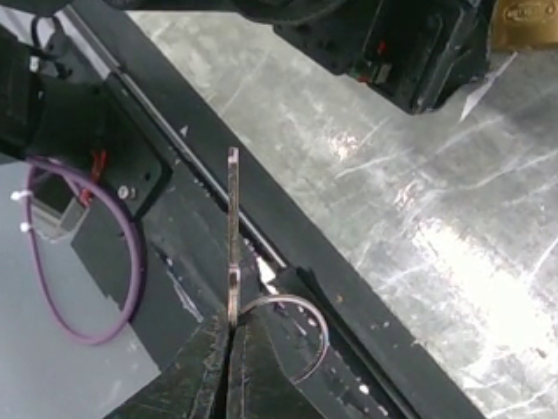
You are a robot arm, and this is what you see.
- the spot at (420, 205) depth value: 386 millimeters
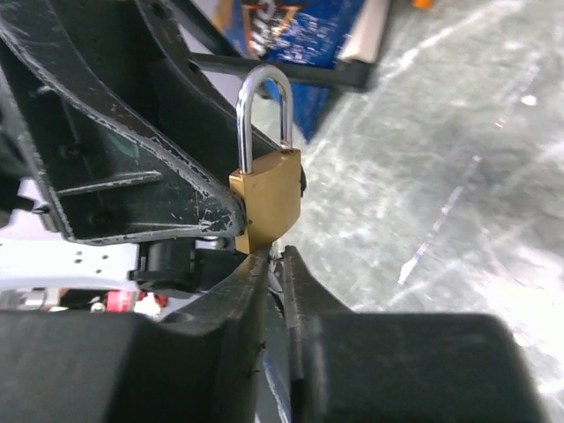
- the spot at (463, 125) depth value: 247 millimeters
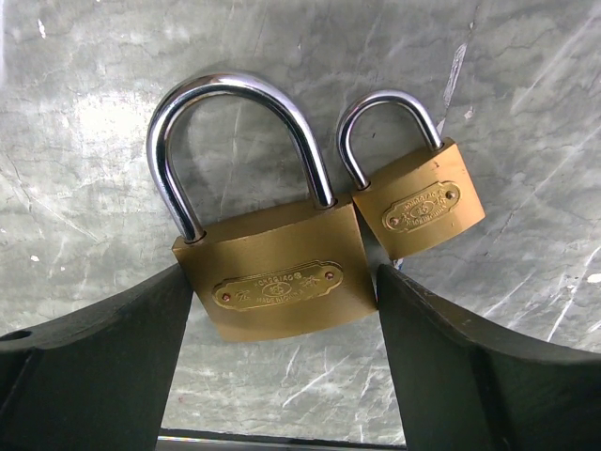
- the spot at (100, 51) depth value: 111 millimeters
